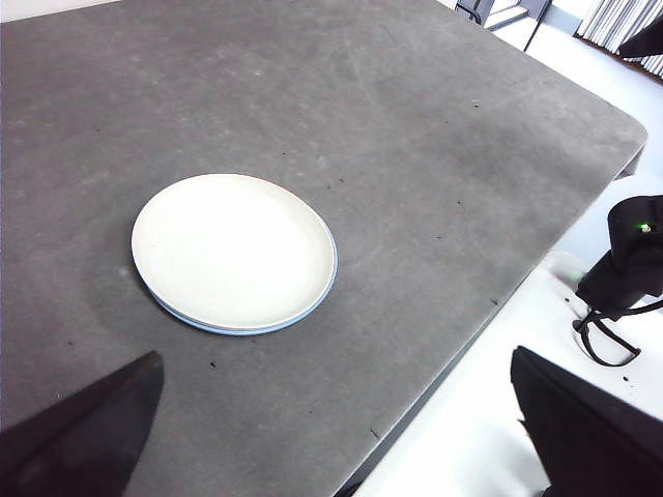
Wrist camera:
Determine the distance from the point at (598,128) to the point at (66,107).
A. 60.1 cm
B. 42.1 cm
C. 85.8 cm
C
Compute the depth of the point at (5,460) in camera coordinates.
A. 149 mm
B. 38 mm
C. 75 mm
C
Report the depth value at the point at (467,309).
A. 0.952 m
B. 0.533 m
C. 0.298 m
B
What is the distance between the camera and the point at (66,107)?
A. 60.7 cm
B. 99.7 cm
A
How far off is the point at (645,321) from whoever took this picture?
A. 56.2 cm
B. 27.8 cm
A
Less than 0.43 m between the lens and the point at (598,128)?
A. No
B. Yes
A
